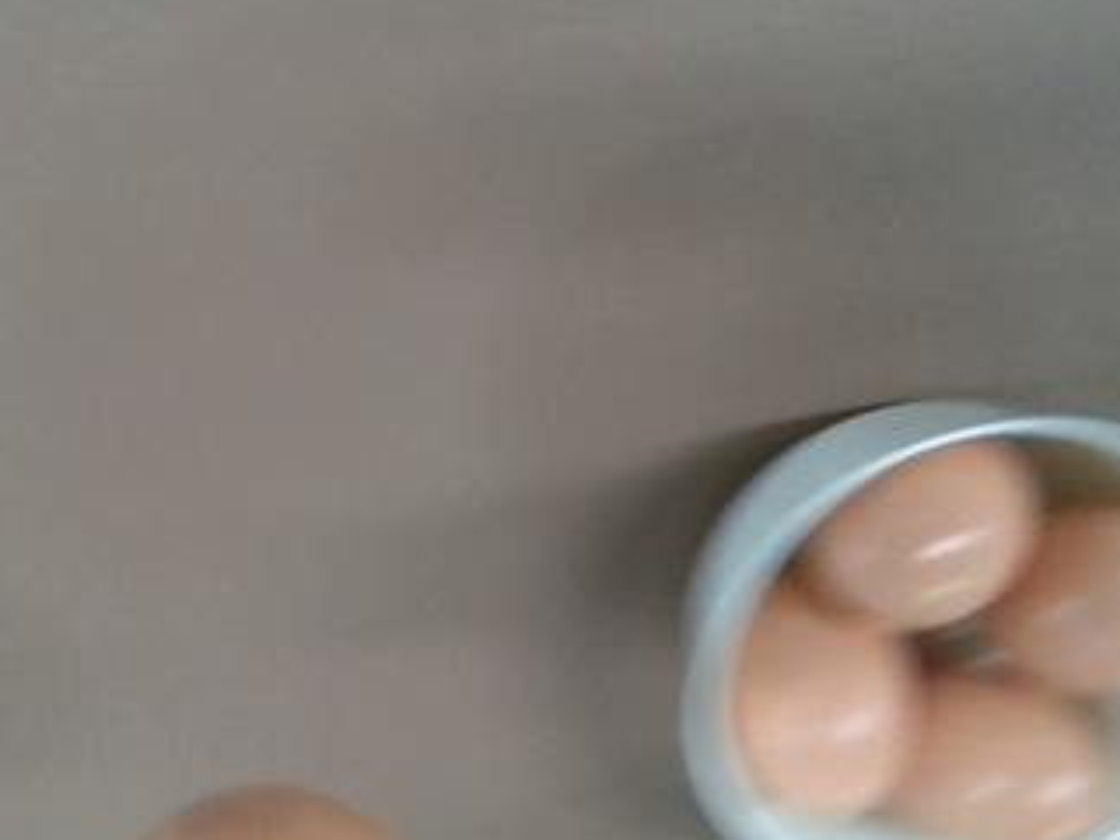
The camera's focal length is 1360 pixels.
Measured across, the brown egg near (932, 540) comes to 1.9 inches.
